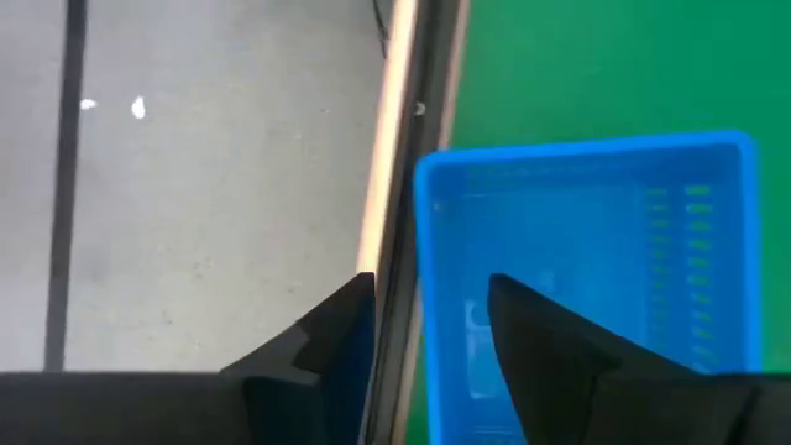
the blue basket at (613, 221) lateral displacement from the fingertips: Right 87 mm.
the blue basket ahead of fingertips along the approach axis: 75 mm.
